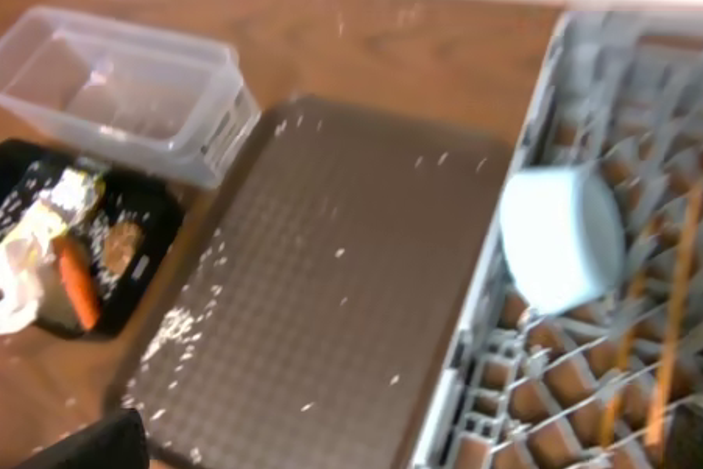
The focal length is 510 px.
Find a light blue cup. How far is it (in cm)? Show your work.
Position in the image: (563, 236)
Opposite edges: (545, 167), (579, 305)
Size in the image = sqrt((579 - 545)^2 + (305 - 167)^2) = 142 px
Physical size: about 10.4 cm
Distance = focal length * physical size / size in the image = 510 * 10.4 / 142 = 37.4 cm
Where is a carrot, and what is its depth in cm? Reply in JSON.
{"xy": [77, 282], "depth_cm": 52.1}
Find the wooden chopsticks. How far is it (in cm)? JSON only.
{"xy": [680, 313], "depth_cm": 41.8}
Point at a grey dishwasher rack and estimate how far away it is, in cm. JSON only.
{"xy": [540, 111], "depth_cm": 43.5}
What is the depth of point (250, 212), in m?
0.547
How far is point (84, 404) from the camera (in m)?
0.493
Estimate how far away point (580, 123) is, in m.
0.509
